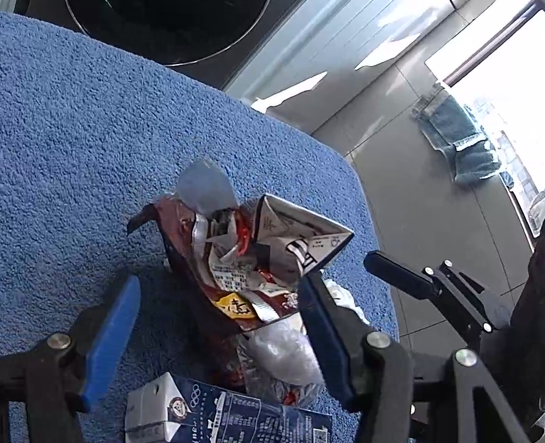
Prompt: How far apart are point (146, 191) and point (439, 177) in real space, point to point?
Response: 0.786 meters

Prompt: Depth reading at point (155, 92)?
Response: 0.283 meters

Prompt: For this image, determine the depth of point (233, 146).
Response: 0.327 meters

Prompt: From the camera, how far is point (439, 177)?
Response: 0.780 meters

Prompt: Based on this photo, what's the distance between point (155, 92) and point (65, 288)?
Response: 0.211 meters

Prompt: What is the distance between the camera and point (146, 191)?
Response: 0.232 meters

